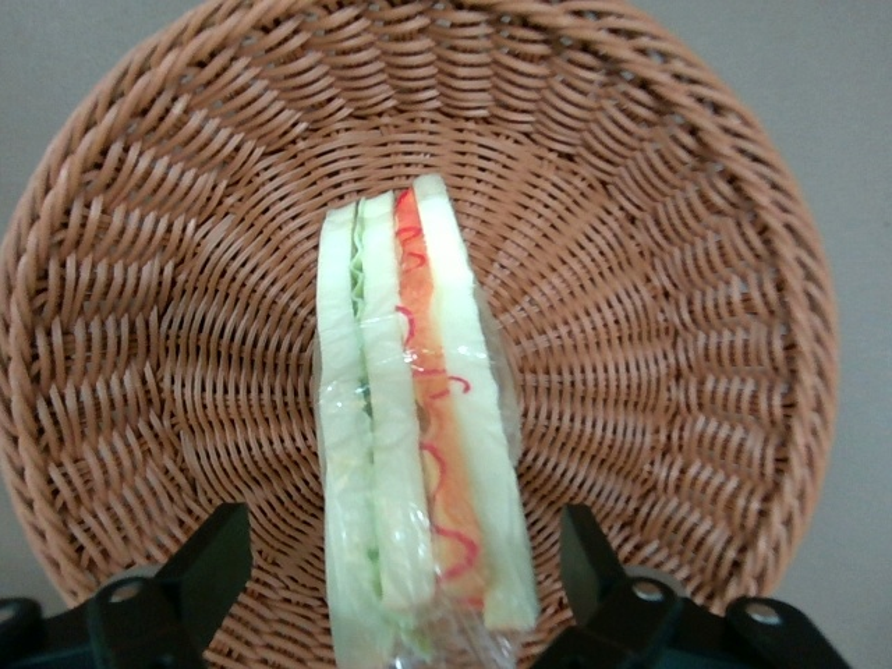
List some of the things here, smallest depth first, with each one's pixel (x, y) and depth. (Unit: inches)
1. wrapped sandwich: [424, 517], 5.0 in
2. brown wicker basket: [654, 275], 8.7 in

